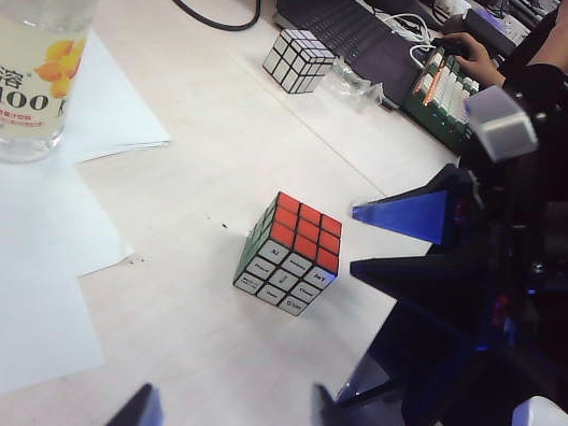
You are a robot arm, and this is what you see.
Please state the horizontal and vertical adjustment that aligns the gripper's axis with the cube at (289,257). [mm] 13 mm to the right, 121 mm down
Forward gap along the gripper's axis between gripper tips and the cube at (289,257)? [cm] 20.8 cm
